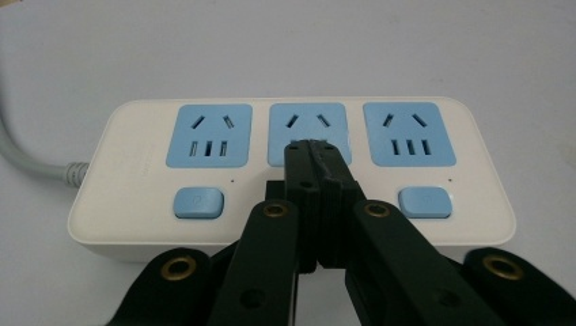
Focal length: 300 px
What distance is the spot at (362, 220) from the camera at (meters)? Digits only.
0.070
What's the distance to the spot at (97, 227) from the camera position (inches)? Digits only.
4.2
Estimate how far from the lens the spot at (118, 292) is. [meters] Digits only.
0.122
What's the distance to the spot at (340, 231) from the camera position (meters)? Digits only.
0.080
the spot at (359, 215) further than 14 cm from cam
no
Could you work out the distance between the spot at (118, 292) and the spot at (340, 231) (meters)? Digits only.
0.101
